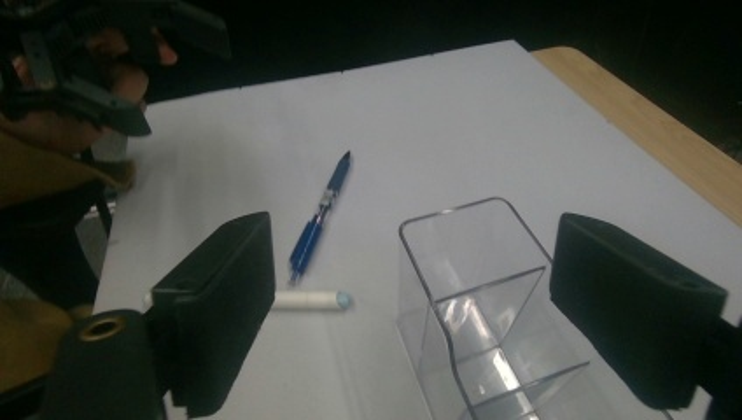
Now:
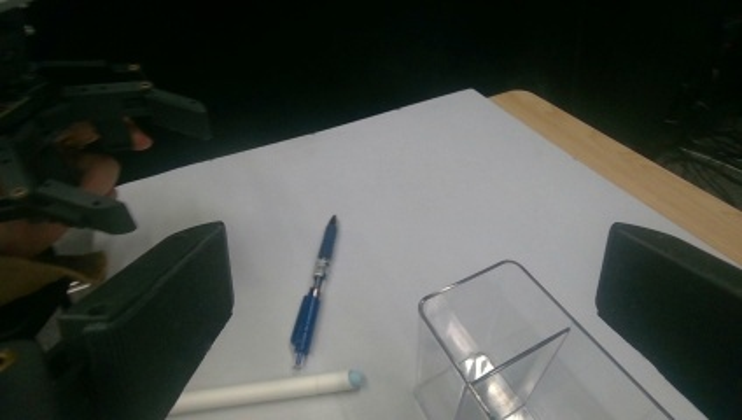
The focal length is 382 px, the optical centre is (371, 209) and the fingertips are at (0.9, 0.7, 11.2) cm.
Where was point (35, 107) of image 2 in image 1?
[69, 7]
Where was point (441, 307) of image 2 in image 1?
[423, 233]
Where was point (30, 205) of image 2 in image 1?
[57, 98]
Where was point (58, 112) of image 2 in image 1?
[90, 15]
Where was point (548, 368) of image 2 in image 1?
[525, 306]
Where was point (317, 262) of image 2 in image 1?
[325, 193]
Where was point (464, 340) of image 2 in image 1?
[445, 270]
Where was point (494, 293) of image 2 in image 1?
[481, 229]
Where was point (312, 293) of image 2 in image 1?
[315, 219]
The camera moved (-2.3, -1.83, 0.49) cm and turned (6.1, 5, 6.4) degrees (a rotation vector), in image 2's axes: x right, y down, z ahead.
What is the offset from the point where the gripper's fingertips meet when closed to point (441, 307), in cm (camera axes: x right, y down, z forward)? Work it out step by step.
Match in image 1: (423, 233)
Lens distortion: small
With the camera's turn undone = (423, 233) rotated by (-6.1, -5, -6.4) degrees = (394, 270)
Shift in x = 394 - 441 = -47 px
Pixels from centre = 394 - 371 = 23 px
Depth = (focal length * move right - pixels from centre * move ahead) / shift = (382 * (-2.3) - 23 * 0.49) / (-47) = (-878.6 - 11.27) / (-47) = -889.87 / (-47) = 18.9 cm
Right of the camera = (x - centre x) * depth / focal length = (441 - 371) * 18.9 / 382 = 3.5 cm
Down from the camera = (y - centre y) * depth / focal length = (307 - 209) * 18.9 / 382 = 4.8 cm
From the fingertips = (right, down, depth) - fingertips = (3.5, 4.8, 18.9) - (0.9, 0.7, 11.2) = (2.6, 4.1, 7.7) cm
Is that point where the fingertips would close? no
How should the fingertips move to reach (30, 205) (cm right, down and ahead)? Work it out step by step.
Match in image 1: (57, 98)
Lens distortion: small
With the camera's turn undone = (57, 98) rotated by (-6.1, -5, -6.4) degrees = (-5, 173)
Shift in x = -5 - 30 = -35 px
Pixels from centre = -5 - 371 = -376 px
Depth = (focal length * move right - pixels from centre * move ahead) / shift = (382 * (-2.3) - (-376) * 0.49) / (-35) = (-878.6 - (-184.24)) / (-35) = -694.36 / (-35) = 19.8 cm
Right of the camera ~ -17.9 cm
Down from the camera ~ -0.2 cm
From the fingertips = (right, down, depth) - fingertips = (-17.9, -0.2, 19.8) - (0.9, 0.7, 11.2) = (-18.8, -0.9, 8.6) cm
Is that point where the fingertips would close? no
